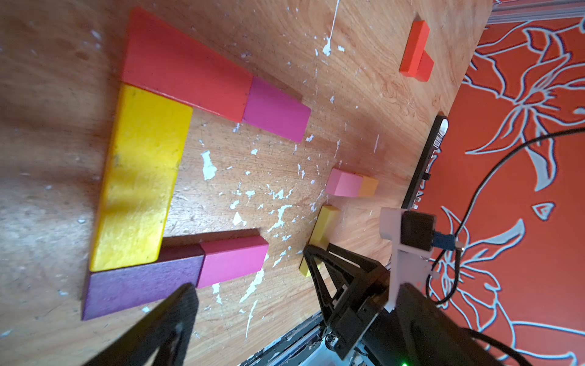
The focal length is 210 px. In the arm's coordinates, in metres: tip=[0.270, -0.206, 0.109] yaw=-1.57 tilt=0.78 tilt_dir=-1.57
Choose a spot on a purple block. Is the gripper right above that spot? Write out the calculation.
Purple block: pixel (139, 282)
Going straight down, the gripper lands at: (210, 207)
Gap right in the image ~ -0.052 m
Gap up in the image ~ -0.018 m
Image right, in the arm's axes = (cos(yaw), sin(yaw)) = (cos(-1.57), sin(-1.57)) = (0.001, -1.000)
Image up, in the arm's axes = (-sin(yaw), cos(yaw)) = (1.000, 0.001)
Move = gap right * image right + gap up * image up = -0.052 * (0.001, -1.000) + (-0.018) * (1.000, 0.001) = (-0.018, 0.052) m
New position = tip + move = (0.270, -0.206) + (-0.018, 0.052) = (0.252, -0.154) m
Length of the move = sqrt((-0.018)**2 + 0.052**2) = 0.055 m
Lined up (within 0.02 m)? 0.055 >= 0.02, so no
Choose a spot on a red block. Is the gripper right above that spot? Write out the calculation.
Red block: pixel (186, 66)
Going straight down, the gripper lands at: (210, 207)
Gap right in the image ~ -0.001 m
Gap up in the image ~ 0.088 m
Image right, in the arm's axes = (cos(yaw), sin(yaw)) = (cos(-1.57), sin(-1.57)) = (0.001, -1.000)
Image up, in the arm's axes = (-sin(yaw), cos(yaw)) = (1.000, 0.001)
Move = gap right * image right + gap up * image up = -0.001 * (0.001, -1.000) + 0.088 * (1.000, 0.001) = (0.088, 0.001) m
New position = tip + move = (0.270, -0.206) + (0.088, 0.001) = (0.358, -0.205) m
Length of the move = sqrt(0.088**2 + 0.001**2) = 0.088 m
Lined up (within 0.02 m)? 0.088 >= 0.02, so no
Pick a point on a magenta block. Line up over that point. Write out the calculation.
Magenta block: pixel (275, 109)
Going straight down, the gripper lands at: (210, 207)
Gap right in the image ~ 0.053 m
Gap up in the image ~ 0.062 m
Image right, in the arm's axes = (cos(yaw), sin(yaw)) = (cos(-1.57), sin(-1.57)) = (0.001, -1.000)
Image up, in the arm's axes = (-sin(yaw), cos(yaw)) = (1.000, 0.001)
Move = gap right * image right + gap up * image up = 0.053 * (0.001, -1.000) + 0.062 * (1.000, 0.001) = (0.062, -0.053) m
New position = tip + move = (0.270, -0.206) + (0.062, -0.053) = (0.332, -0.259) m
Length of the move = sqrt(0.062**2 + (-0.053)**2) = 0.082 m
Lined up already (within 0.02 m)? 0.082 >= 0.02, so no
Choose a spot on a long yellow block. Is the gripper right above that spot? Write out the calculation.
Long yellow block: pixel (139, 177)
Going straight down, the gripper lands at: (210, 207)
Gap right in the image ~ -0.034 m
Gap up in the image ~ 0.041 m
Image right, in the arm's axes = (cos(yaw), sin(yaw)) = (cos(-1.57), sin(-1.57)) = (0.001, -1.000)
Image up, in the arm's axes = (-sin(yaw), cos(yaw)) = (1.000, 0.001)
Move = gap right * image right + gap up * image up = -0.034 * (0.001, -1.000) + 0.041 * (1.000, 0.001) = (0.041, 0.034) m
New position = tip + move = (0.270, -0.206) + (0.041, 0.034) = (0.311, -0.172) m
Length of the move = sqrt(0.041**2 + 0.034**2) = 0.053 m
Lined up (within 0.02 m)? 0.053 >= 0.02, so no
